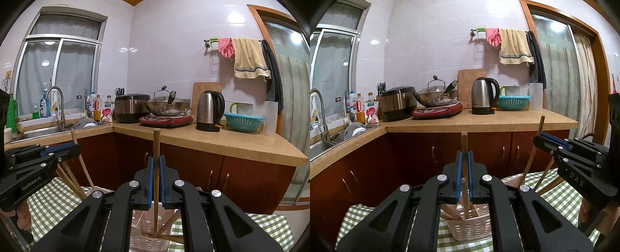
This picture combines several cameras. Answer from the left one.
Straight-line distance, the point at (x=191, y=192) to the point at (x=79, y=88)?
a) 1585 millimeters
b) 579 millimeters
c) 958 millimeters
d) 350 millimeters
a) 1585 millimeters
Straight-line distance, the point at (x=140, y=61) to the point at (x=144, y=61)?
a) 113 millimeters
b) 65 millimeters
b) 65 millimeters
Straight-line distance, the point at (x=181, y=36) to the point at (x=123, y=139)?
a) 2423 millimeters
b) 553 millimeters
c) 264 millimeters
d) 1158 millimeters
d) 1158 millimeters
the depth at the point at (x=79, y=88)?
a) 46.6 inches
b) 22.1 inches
a) 46.6 inches
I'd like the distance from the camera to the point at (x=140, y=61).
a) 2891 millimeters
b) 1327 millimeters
b) 1327 millimeters
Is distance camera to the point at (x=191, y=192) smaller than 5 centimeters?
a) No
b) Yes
a) No
